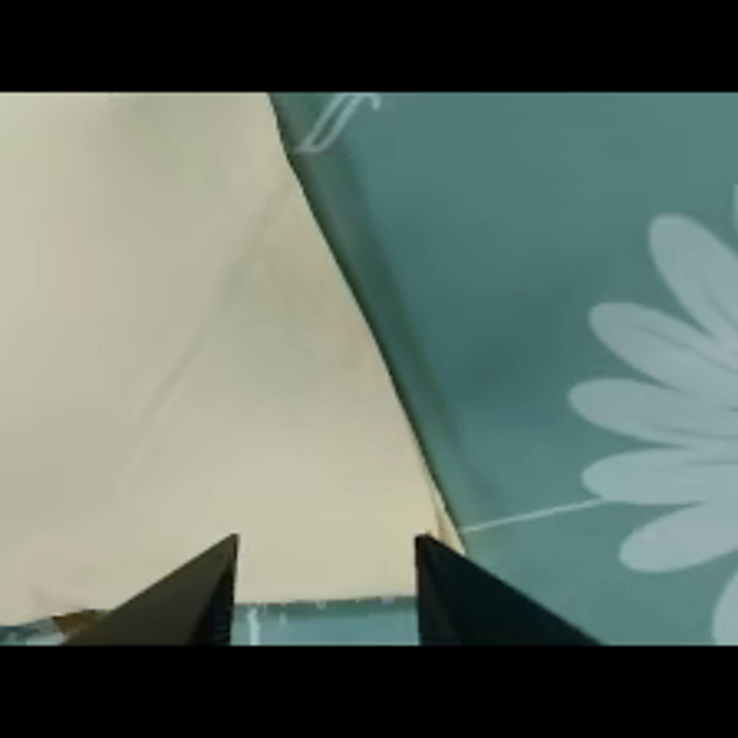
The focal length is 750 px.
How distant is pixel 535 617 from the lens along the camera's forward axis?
0.144m

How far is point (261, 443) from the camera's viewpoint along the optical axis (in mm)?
243

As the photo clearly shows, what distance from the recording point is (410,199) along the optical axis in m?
0.189

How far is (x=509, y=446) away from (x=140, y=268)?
0.427 ft

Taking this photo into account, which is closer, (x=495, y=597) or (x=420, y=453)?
(x=495, y=597)

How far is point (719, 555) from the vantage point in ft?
0.591

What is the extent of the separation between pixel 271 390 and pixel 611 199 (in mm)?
112

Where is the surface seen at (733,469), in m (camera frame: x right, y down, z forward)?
(0.093, 0.013, 0.171)

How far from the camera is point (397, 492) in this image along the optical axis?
222 mm

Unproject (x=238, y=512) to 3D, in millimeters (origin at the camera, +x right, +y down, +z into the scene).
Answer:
(-28, 35, 259)

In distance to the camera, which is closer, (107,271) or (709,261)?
(709,261)

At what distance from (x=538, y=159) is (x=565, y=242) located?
19mm

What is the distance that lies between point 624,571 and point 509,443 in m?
0.044

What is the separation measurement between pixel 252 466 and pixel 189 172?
94 millimetres

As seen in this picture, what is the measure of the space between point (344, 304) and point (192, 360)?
62 millimetres

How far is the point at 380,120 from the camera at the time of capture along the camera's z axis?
0.186 meters

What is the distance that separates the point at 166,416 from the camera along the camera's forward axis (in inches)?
10.32

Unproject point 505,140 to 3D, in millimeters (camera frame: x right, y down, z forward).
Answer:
(42, -61, 172)

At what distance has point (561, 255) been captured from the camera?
17.4cm

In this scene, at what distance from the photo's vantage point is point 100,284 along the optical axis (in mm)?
258

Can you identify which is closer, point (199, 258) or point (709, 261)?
point (709, 261)
